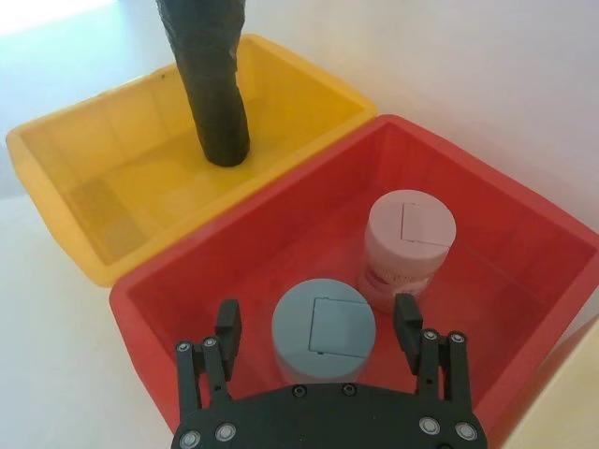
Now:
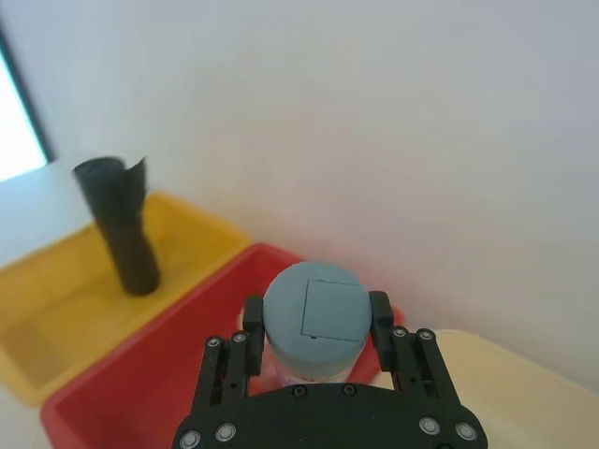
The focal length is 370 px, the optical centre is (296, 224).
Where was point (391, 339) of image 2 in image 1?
on the gripper
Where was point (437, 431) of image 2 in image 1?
on the gripper
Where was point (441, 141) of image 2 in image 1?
out of view
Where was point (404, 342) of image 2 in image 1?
on the gripper
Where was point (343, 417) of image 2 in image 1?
on the gripper
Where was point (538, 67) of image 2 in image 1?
out of view
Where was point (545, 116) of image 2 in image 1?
out of view
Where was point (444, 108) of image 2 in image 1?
out of view
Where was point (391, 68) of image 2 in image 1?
out of view
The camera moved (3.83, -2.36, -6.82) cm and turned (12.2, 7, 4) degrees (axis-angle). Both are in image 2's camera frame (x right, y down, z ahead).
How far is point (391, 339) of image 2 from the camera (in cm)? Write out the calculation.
Same point in image 1: it moves with the camera, so can't triangulate
Estimated depth: about 14.7 cm
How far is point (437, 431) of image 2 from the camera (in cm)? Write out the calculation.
Same point in image 1: it moves with the camera, so can't triangulate
Estimated depth: about 9.9 cm
